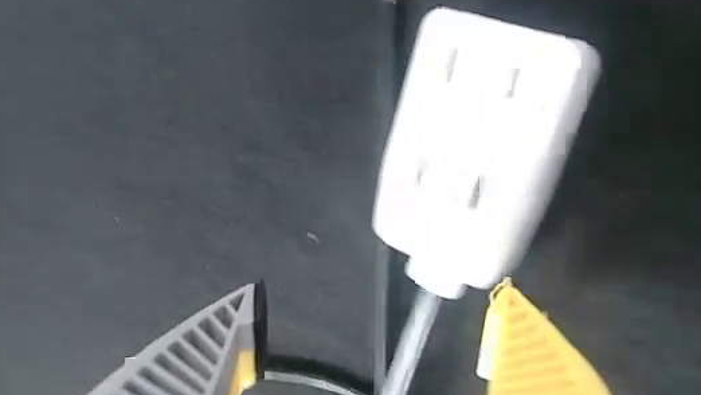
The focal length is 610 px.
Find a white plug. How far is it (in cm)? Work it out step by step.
Pixel: (497, 92)
Edges: (440, 296), (515, 25)
Span in pixels = √((515 - 440)² + (296 - 25)²) = 281 px
Real span ≈ 5.7 cm
Distance from the camera = focal length × real span / span in pixels = 610 × 5.7 / 281 = 12.4 cm
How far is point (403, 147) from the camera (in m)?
0.129
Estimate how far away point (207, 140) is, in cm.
19.3
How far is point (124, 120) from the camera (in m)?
0.216
